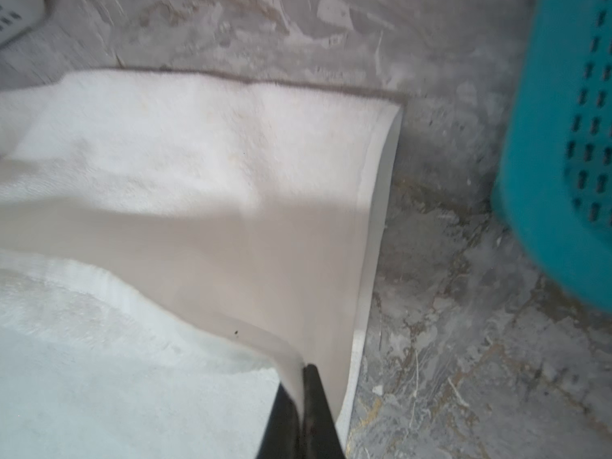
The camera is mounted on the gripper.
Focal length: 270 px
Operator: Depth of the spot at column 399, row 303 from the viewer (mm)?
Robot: Approximately 173 millimetres.
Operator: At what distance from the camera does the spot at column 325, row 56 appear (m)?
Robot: Approximately 0.197 metres.
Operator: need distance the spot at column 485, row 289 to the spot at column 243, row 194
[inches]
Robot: Approximately 6.3 inches.
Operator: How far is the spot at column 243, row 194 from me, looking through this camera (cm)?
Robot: Approximately 18.2 centimetres.
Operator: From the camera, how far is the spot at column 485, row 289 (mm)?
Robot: Approximately 165 millimetres.
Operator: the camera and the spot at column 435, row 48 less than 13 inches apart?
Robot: Yes.
